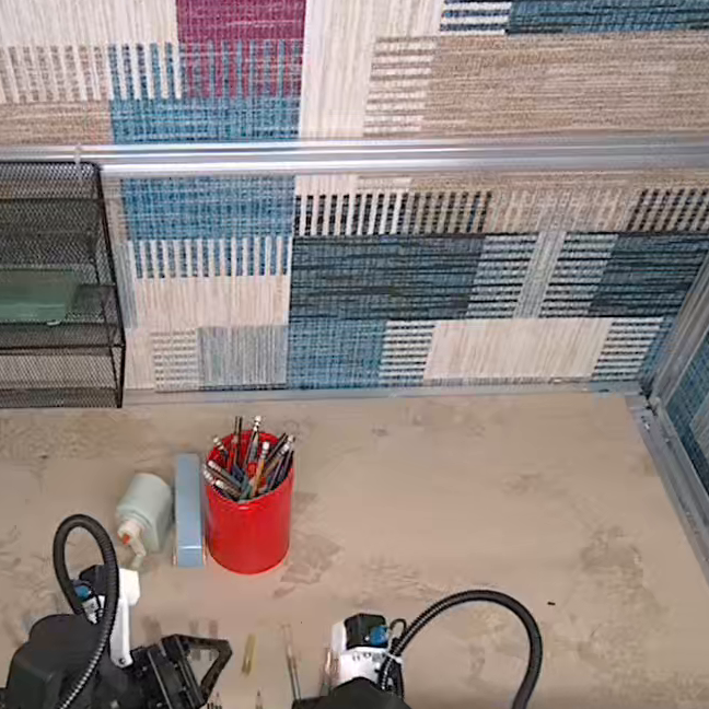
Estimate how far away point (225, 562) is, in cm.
104.5
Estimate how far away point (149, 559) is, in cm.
104.5
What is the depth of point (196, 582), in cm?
101.1
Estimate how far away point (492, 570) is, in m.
1.044
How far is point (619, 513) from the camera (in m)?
1.097
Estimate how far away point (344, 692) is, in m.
0.659
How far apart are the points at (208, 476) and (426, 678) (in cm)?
34.2
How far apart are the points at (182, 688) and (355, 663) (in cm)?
16.2
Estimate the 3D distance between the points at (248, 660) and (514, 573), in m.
0.350
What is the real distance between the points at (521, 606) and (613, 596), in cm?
39.7
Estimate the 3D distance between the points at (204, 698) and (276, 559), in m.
0.355
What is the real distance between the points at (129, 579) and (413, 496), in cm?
50.0
